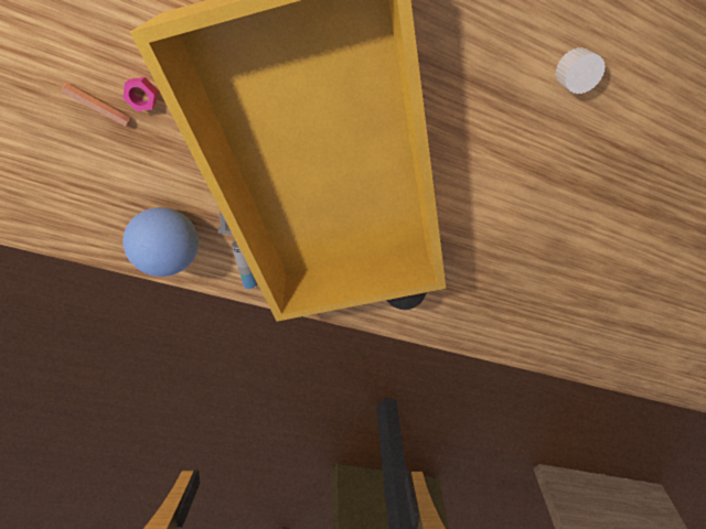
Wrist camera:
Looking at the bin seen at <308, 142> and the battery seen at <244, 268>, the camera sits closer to the bin.
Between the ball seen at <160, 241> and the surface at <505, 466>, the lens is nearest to the ball seen at <160, 241>.
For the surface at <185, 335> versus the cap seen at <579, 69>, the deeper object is the surface at <185, 335>.
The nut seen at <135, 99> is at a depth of 302 mm.
